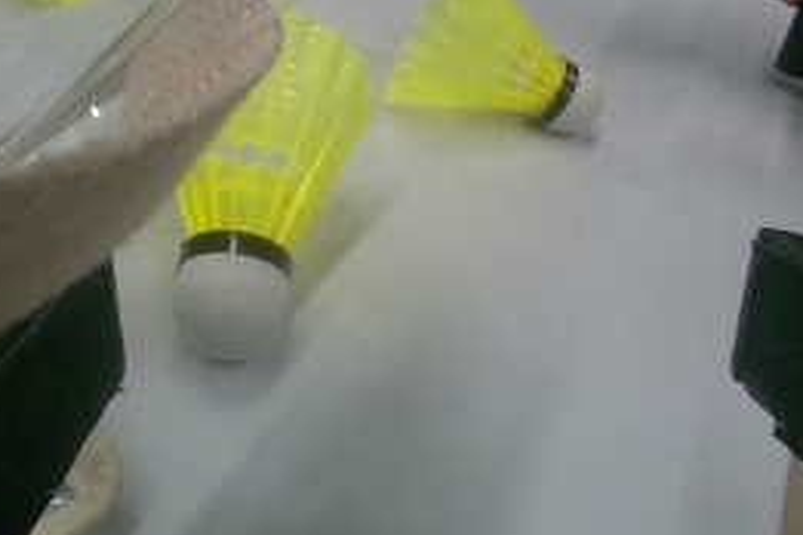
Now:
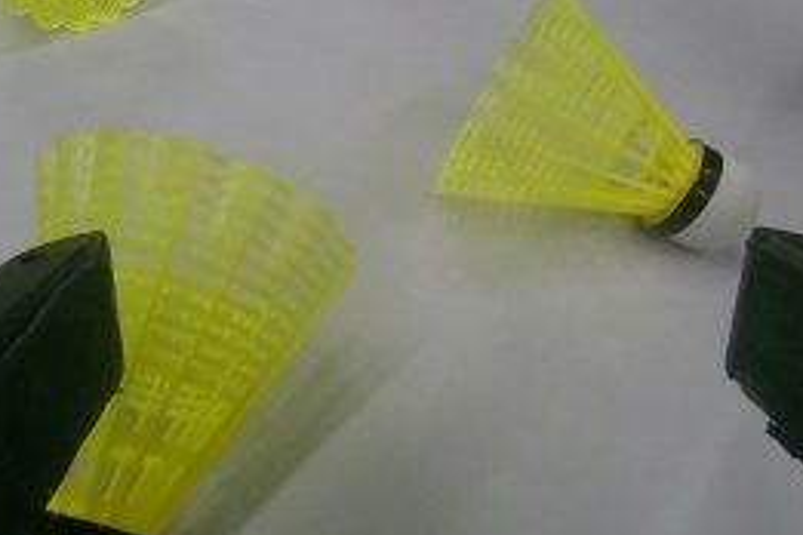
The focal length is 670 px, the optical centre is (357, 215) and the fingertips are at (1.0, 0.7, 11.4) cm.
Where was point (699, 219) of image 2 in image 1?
[566, 111]
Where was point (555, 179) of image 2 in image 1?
[469, 89]
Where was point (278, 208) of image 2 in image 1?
[339, 58]
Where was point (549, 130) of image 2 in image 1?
[460, 57]
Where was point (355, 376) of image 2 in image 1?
[365, 207]
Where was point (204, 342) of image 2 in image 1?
[308, 135]
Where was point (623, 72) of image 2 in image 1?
[512, 11]
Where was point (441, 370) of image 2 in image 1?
[420, 202]
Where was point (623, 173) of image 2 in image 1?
[516, 79]
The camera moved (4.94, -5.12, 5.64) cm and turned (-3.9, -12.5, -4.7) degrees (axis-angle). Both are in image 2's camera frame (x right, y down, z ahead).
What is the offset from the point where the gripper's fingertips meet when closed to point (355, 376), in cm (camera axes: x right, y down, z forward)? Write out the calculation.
Match in image 1: (365, 207)
Lens distortion: small
Corrected for the turn = (365, 207) rotated by (3.9, 12.5, 4.7) degrees = (517, 167)
Disparity in y = 167 − 376 = -209 px
Pixels from centre = 167 − 215 = -48 px
Depth = (focal length × move down − pixels from centre × move ahead) / disparity = (670 × (-5.12) − (-48) × 5.64) / (-209) = (-3430.4 − (-270.72)) / (-209) = -3159.68 / (-209) = 15.1 cm
Right of the camera = (x − centre x) × depth / focal length = (355 − 357) × 15.1 / 670 = 0.0 cm
Down from the camera = (y − centre y) × depth / focal length = (376 − 215) × 15.1 / 670 = 3.6 cm
Offset = (right, down, depth) − fingertips = (0.0, 3.6, 15.1) − (1.0, 0.7, 11.4) = (-1.0, 2.9, 3.7) cm
Would the fingertips close on that exact spot? no
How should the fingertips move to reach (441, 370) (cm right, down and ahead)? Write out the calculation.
Match in image 1: (420, 202)
Lens distortion: small
Corrected for the turn = (420, 202) rotated by (3.9, 12.5, 4.7) degrees = (576, 166)
Disparity in y = 166 − 370 = -204 px
Pixels from centre = 166 − 215 = -49 px
Depth = (focal length × move down − pixels from centre × move ahead) / disparity = (670 × (-5.12) − (-49) × 5.64) / (-204) = (-3430.4 − (-276.36)) / (-204) = -3154.04 / (-204) = 15.5 cm
Right of the camera = (x − centre x) × depth / focal length = (441 − 357) × 15.5 / 670 = 1.9 cm
Down from the camera = (y − centre y) × depth / focal length = (370 − 215) × 15.5 / 670 = 3.6 cm
Offset = (right, down, depth) − fingertips = (1.9, 3.6, 15.5) − (1.0, 0.7, 11.4) = (0.9, 2.9, 4.1) cm
Would the fingertips close on that exact spot? no
